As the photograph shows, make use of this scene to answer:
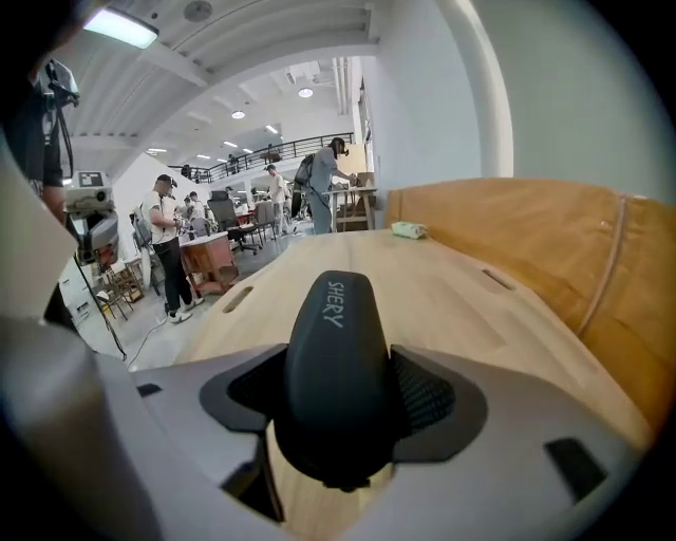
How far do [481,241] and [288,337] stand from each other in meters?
0.595

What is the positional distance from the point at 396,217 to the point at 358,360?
1.341 meters

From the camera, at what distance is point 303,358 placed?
8.5 cm

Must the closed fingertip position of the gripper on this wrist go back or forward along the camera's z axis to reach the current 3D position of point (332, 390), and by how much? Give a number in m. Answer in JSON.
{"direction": "back", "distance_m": 0.034}

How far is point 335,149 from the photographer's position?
1.653m

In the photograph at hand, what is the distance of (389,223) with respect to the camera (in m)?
1.437

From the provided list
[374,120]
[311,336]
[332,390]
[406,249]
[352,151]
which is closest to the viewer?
[332,390]

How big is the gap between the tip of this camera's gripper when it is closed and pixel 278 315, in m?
0.219

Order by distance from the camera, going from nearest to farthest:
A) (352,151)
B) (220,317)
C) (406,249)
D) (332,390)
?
(332,390) → (220,317) → (406,249) → (352,151)

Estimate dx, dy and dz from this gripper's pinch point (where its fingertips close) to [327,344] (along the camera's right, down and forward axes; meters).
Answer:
(0.001, -0.005, -0.015)

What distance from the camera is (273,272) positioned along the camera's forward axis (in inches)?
19.37

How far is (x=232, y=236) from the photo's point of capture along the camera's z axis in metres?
2.112

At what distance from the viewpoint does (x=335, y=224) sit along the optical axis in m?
1.761

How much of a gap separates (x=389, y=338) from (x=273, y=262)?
49.3cm

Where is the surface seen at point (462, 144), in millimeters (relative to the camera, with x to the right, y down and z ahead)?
(495, -495, 444)

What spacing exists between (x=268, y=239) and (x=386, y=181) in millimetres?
2666

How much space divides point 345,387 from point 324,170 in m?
1.978

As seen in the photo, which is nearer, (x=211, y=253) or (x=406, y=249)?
(x=406, y=249)

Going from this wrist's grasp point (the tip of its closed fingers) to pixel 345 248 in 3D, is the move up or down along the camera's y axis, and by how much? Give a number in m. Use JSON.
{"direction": "up", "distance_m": 0.129}

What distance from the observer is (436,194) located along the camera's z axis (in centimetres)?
64.6

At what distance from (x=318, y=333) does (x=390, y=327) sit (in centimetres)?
18.0

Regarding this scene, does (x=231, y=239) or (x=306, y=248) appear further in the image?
(x=231, y=239)

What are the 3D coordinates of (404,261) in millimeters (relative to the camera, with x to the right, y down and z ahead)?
(203, -19, 472)

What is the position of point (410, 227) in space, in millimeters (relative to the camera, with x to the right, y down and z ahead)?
(336, -187, 696)

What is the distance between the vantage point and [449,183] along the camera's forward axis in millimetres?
543

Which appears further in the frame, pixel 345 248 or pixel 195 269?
pixel 195 269

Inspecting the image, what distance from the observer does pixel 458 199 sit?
498mm
